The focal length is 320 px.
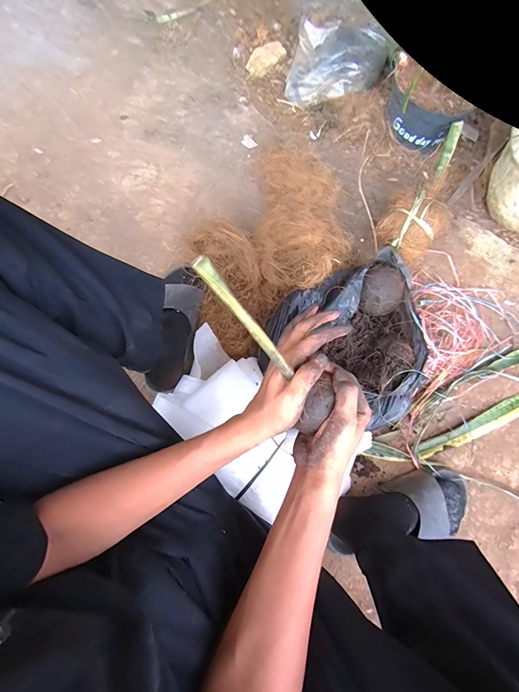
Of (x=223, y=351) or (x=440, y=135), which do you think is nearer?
(x=223, y=351)

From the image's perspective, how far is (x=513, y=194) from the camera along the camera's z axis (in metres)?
0.583

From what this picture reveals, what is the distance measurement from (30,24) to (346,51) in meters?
0.814

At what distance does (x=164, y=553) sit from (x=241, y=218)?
652mm

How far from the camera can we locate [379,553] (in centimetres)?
41.4

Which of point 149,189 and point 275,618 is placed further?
point 149,189

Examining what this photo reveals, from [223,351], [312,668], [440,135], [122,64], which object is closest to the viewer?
[312,668]

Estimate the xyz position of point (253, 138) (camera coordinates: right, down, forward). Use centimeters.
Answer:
(-1.4, -48.1, 73.9)

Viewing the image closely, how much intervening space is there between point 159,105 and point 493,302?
0.871 metres

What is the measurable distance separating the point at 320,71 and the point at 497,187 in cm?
44.7

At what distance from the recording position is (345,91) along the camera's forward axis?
705 millimetres

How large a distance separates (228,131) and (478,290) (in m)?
0.654

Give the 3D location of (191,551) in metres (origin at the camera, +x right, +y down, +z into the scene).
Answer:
(-0.070, 0.213, 0.330)

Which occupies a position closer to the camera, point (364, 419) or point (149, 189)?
point (364, 419)

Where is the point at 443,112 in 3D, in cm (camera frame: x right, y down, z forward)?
(36.6, -46.4, 63.2)

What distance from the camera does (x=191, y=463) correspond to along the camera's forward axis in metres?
0.314

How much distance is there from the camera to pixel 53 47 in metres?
0.836

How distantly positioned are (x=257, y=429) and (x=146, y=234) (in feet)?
1.863

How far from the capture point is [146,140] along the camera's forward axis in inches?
30.18

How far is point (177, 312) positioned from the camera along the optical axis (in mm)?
566

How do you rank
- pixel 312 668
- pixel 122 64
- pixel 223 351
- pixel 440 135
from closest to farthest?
pixel 312 668 < pixel 223 351 < pixel 440 135 < pixel 122 64

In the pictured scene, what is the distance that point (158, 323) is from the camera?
0.471 metres

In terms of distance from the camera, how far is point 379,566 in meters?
0.404
